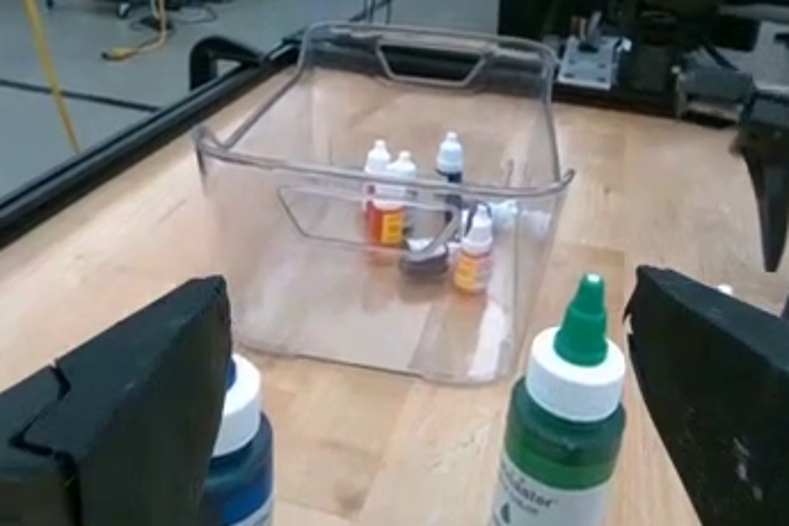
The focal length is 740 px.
The arm nudges the blue-capped bottle at (x=241, y=492) directly toward the green bottle at (x=566, y=412). In which image direction does the blue-capped bottle at (x=241, y=492) move, right or left? right
Setting something down next to the blue-capped bottle at (x=241, y=492) but not between the blue-capped bottle at (x=241, y=492) and the green bottle at (x=566, y=412), which side of the blue-capped bottle at (x=241, y=492) should it go, right or left? left
With a gradient filter shading the upper part of the frame, which of the blue-capped bottle at (x=241, y=492) or the green bottle at (x=566, y=412) receives heavier shading? the green bottle
